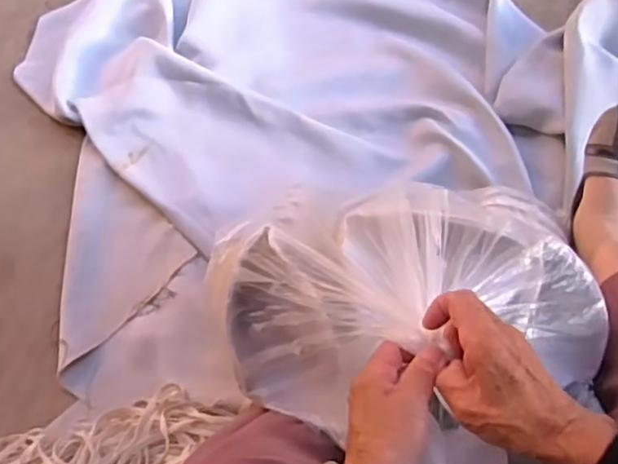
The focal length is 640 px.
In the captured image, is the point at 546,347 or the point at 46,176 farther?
the point at 46,176

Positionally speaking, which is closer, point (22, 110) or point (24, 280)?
point (24, 280)

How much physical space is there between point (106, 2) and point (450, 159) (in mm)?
707

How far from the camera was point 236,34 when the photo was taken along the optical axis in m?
1.160

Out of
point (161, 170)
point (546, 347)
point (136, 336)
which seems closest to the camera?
point (546, 347)

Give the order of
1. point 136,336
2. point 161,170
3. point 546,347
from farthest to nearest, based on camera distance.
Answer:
point 161,170 → point 136,336 → point 546,347

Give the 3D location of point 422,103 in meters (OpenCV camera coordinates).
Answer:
(0.190, -0.213, 1.056)

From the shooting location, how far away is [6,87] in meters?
1.182

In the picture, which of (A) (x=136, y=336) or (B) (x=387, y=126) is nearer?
(A) (x=136, y=336)

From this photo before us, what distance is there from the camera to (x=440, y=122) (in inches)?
40.53

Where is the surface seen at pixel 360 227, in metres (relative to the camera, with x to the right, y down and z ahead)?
(0.052, -0.005, 0.634)

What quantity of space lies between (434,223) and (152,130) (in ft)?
2.030

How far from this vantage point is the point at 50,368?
955 millimetres

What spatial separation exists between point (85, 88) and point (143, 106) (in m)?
0.136

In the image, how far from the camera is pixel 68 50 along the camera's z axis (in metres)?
1.175

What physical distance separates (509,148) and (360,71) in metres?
0.298

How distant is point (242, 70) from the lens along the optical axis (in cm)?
112.1

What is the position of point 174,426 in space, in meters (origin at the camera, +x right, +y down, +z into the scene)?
(-0.166, 0.240, 0.816)

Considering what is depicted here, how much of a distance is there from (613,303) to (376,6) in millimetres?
723

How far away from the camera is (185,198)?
1.014 m

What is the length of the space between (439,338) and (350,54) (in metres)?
0.769

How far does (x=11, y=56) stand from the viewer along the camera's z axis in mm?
1227

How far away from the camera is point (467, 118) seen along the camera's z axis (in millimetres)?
1024
